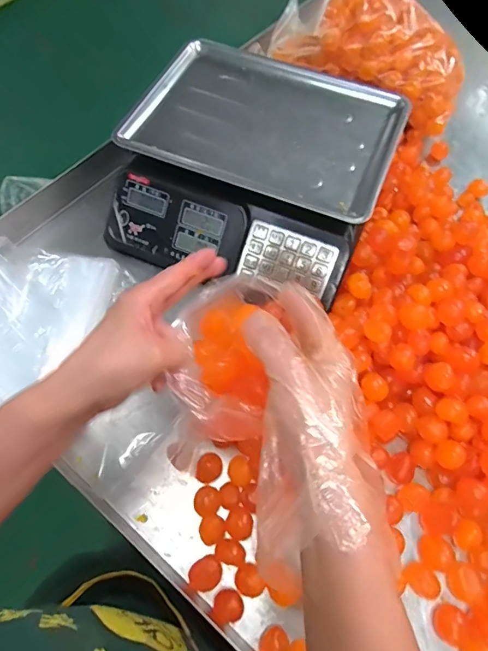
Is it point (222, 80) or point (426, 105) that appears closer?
point (222, 80)

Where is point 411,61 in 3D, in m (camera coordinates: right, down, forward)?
(0.258, -0.407, 0.655)

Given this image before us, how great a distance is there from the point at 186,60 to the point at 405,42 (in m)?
0.34

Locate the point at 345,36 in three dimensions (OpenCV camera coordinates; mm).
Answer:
(154, -438, 645)

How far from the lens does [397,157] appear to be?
2.165ft

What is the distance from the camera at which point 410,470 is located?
18.58 inches

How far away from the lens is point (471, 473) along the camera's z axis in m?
0.46

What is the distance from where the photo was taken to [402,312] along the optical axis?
49.4 centimetres

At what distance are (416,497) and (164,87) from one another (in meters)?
0.60

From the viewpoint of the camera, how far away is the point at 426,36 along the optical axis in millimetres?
657

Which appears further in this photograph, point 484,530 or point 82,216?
point 82,216

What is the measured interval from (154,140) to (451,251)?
1.384ft

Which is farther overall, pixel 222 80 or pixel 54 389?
pixel 222 80

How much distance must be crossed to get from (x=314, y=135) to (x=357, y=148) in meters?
0.06

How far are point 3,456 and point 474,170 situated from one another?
766 millimetres

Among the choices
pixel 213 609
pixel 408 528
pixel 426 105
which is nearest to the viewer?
pixel 213 609

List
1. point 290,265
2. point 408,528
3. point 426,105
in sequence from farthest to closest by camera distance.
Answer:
point 426,105, point 290,265, point 408,528

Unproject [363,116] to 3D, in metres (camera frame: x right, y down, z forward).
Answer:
(0.161, -0.281, 0.570)

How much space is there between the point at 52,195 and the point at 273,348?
0.49m

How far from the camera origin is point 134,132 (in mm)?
539

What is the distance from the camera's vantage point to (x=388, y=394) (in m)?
0.50

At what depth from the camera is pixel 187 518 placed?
463mm

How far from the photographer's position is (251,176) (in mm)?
518
